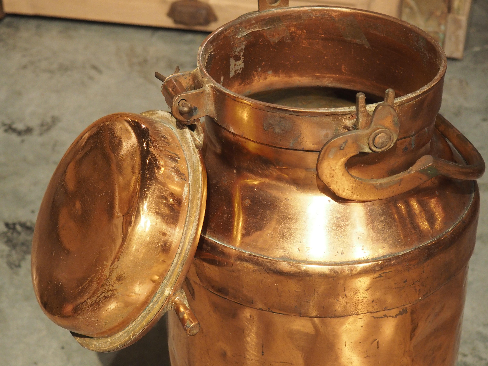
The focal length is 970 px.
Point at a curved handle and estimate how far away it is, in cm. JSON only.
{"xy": [398, 181], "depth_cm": 79.9}
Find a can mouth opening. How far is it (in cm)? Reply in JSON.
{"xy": [319, 57], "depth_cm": 97.4}
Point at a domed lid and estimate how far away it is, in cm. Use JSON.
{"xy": [119, 228], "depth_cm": 81.4}
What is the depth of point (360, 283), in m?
0.80
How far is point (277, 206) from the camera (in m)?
0.82
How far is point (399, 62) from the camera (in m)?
0.92
